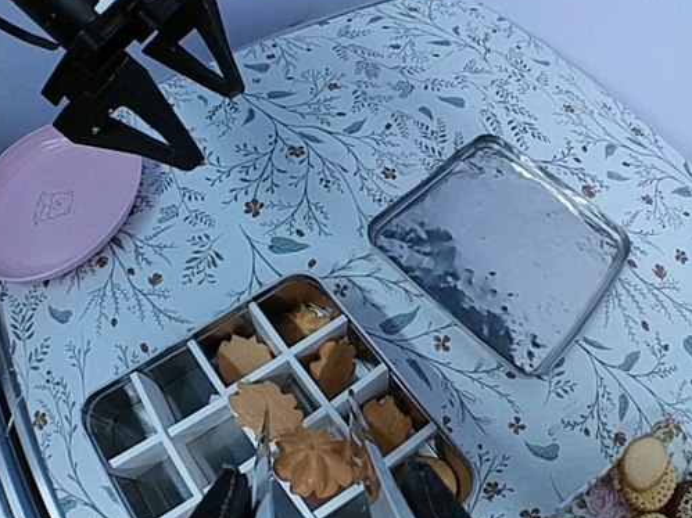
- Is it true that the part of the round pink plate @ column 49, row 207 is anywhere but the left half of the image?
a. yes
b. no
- b
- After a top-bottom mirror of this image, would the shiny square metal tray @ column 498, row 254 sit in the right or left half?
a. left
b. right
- b
